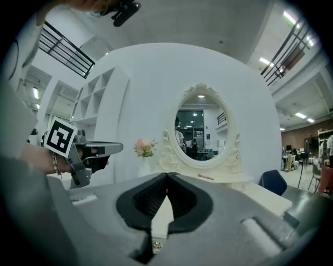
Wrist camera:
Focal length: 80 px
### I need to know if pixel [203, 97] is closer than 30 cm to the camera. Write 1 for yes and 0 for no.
0

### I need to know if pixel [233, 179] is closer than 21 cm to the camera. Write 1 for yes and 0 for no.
0

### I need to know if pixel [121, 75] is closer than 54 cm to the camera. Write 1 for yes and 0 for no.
0

